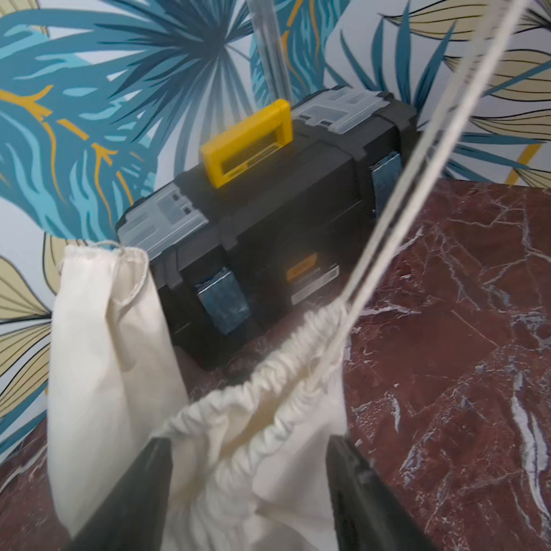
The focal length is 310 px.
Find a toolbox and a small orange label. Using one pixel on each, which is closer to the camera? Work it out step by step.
Toolbox: pixel (252, 232), depth ≈ 34.9 cm
Small orange label: pixel (310, 261), depth ≈ 41.7 cm
Compare the depths: 34.9 < 41.7
Answer: toolbox
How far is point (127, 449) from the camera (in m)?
0.257
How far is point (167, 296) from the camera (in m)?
0.332
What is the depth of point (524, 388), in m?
0.310
